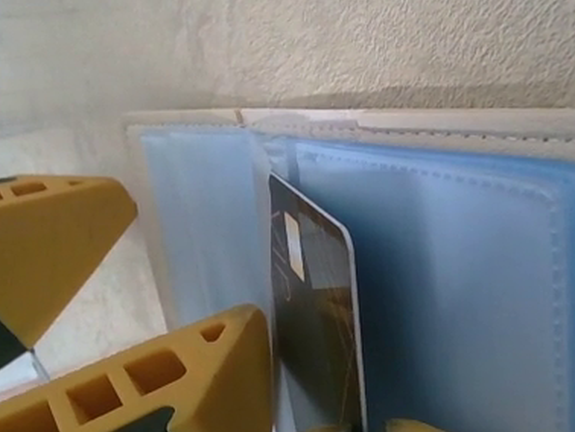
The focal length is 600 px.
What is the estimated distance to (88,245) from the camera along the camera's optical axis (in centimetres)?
21.5

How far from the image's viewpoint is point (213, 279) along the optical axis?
17.0cm

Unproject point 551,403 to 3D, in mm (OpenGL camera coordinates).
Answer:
(34, -24, -73)

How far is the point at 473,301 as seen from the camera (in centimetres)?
8.2

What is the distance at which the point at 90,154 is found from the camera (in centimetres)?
25.2

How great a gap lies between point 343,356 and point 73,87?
19.0 cm

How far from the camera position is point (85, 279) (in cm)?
21.9

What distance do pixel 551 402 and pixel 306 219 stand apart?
1.94 inches

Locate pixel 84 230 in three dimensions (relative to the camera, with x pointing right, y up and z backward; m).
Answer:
(-0.068, -0.005, -0.212)

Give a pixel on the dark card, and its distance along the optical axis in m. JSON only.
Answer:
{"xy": [317, 314], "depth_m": 0.106}

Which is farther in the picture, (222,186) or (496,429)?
(222,186)

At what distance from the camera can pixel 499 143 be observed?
75mm

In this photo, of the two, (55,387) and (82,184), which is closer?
(55,387)

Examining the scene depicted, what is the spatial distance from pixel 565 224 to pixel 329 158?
0.158ft

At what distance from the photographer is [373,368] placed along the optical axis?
0.109 m

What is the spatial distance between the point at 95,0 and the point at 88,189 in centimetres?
6.0

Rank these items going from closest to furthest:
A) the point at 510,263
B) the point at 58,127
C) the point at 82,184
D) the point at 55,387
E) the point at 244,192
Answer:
the point at 510,263, the point at 55,387, the point at 244,192, the point at 82,184, the point at 58,127

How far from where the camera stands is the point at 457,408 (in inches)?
3.52
